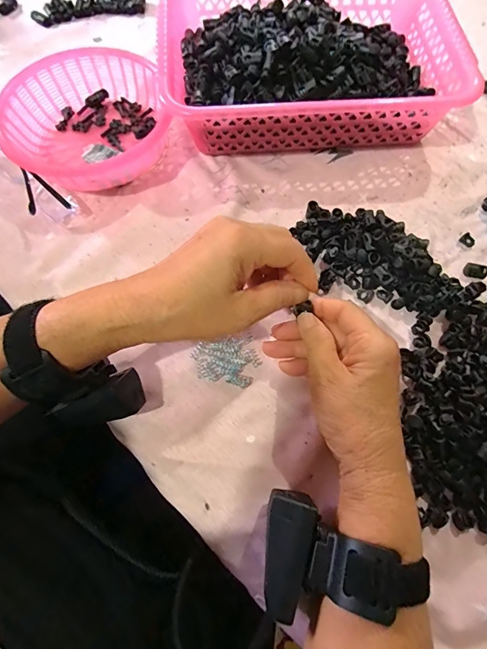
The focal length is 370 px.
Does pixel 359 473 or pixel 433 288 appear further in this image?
pixel 433 288

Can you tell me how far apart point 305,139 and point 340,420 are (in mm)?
296

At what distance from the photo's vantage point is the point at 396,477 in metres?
0.224

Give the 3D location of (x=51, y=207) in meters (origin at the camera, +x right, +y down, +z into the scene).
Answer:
(-0.191, -0.117, 0.376)

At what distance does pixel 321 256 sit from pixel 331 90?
161mm

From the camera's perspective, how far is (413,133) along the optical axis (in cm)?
38.0

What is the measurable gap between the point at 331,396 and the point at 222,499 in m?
0.118

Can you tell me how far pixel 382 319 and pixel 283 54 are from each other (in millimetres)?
267

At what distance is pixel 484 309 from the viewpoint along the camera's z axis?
1.063 feet

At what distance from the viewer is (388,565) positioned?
8.27 inches

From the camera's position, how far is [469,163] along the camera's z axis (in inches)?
15.46

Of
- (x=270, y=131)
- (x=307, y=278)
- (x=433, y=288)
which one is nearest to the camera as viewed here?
(x=307, y=278)

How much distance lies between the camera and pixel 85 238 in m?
0.365

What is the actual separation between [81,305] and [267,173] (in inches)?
9.89

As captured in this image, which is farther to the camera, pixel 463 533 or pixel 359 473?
pixel 463 533

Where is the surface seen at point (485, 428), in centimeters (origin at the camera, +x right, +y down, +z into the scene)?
(19.0, 8.2, 28.3)

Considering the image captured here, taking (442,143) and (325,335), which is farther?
(442,143)

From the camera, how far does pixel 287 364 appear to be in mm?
298

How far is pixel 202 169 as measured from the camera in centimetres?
39.5

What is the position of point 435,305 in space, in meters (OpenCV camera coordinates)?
(0.172, -0.017, 0.323)

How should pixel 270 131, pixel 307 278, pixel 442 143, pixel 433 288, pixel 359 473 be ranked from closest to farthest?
1. pixel 359 473
2. pixel 307 278
3. pixel 433 288
4. pixel 270 131
5. pixel 442 143

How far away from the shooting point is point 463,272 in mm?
344

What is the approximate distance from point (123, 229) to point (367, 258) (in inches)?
9.35
